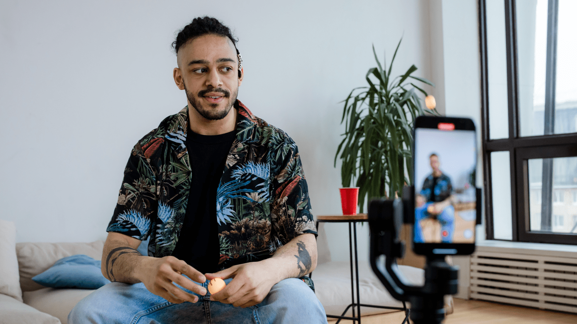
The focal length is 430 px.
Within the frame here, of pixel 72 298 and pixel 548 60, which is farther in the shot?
pixel 548 60

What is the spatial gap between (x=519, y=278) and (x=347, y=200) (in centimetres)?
172

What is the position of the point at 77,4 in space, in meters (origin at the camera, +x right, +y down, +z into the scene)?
(-1.20, -0.89, 2.46)

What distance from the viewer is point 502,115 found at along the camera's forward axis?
11.7 ft

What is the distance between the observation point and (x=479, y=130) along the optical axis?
358cm

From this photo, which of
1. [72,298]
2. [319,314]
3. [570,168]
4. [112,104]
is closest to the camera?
[319,314]

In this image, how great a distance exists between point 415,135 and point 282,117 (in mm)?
2674

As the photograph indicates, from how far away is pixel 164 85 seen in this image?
2.70m

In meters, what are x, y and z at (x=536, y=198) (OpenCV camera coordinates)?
(1.91, 0.28, 3.34)

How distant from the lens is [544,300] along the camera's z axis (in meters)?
2.80

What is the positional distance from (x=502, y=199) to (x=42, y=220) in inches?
130

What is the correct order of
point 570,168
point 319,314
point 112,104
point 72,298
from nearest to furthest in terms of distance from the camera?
1. point 319,314
2. point 72,298
3. point 112,104
4. point 570,168

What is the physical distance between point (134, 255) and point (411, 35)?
325 centimetres

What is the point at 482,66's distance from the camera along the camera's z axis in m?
3.65

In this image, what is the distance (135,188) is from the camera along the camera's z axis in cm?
122

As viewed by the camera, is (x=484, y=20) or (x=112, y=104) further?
(x=484, y=20)

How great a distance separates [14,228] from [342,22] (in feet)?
8.57

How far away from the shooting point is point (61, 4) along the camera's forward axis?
242 centimetres

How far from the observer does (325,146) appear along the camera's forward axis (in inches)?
127

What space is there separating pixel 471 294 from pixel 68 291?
8.82 feet

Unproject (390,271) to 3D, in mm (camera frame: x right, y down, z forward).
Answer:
(100, 108, 424)

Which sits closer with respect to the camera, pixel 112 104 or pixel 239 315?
pixel 239 315

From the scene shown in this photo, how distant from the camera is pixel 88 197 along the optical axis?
2438 millimetres
